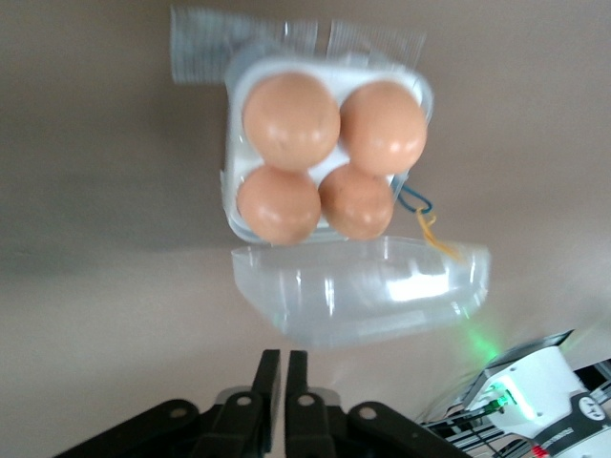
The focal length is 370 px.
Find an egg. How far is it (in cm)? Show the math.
Position in the image: (291, 122)
Edges: (259, 81), (323, 158)
Size in the image = sqrt((323 - 259)^2 + (158 - 81)^2) = 100 px
Actual size ≈ 4.5 cm
Distance from the camera = focal length * actual size / size in the image = 370 * 4.5 / 100 = 16.6 cm
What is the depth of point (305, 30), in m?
0.180
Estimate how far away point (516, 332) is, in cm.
64.2
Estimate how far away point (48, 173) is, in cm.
18.3
